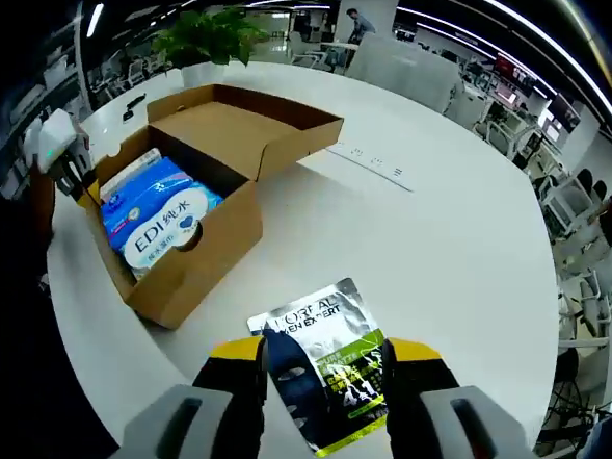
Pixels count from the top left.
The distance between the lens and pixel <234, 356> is 8 cm.
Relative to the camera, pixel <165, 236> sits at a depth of 18 cm.
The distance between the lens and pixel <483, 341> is 19 cm.
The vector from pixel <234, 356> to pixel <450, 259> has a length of 30 cm.
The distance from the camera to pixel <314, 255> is 26 cm.
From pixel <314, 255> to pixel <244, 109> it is 29 cm.
